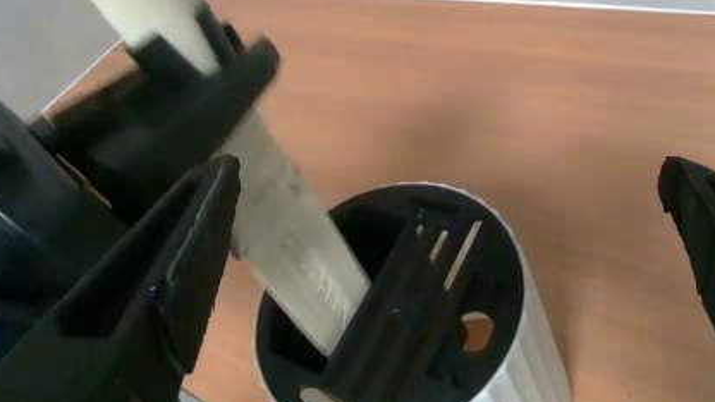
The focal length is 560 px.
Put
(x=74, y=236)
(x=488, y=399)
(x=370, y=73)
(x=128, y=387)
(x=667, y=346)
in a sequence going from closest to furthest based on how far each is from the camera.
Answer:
(x=128, y=387) → (x=74, y=236) → (x=488, y=399) → (x=667, y=346) → (x=370, y=73)

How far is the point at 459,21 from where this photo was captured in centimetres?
77.7

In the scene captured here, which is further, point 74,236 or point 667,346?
point 667,346

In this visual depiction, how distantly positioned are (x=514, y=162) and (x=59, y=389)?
554 mm

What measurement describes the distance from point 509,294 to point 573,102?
1.351ft

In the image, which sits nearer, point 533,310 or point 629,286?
point 533,310

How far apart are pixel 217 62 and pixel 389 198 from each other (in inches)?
5.78

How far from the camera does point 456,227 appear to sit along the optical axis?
0.978ft

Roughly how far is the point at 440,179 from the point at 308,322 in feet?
1.17

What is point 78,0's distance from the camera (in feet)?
3.34

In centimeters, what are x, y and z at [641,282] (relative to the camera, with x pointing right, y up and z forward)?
(23.7, -6.8, 44.9)

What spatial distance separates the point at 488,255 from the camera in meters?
0.28

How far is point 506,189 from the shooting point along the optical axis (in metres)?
0.56

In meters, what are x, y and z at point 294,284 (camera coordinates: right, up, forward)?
(-0.028, -0.038, 0.265)

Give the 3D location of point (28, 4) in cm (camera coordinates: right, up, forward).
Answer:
(-53.9, 32.5, 96.7)

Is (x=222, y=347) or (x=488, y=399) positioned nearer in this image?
(x=488, y=399)

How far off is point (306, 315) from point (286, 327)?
41 millimetres

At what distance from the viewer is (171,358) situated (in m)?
0.09

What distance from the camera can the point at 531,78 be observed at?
655 mm

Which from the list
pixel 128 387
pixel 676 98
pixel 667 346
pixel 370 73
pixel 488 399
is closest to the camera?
pixel 128 387

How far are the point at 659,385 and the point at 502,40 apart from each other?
477 mm

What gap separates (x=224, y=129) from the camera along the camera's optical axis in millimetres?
202

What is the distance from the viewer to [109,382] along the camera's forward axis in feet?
0.24
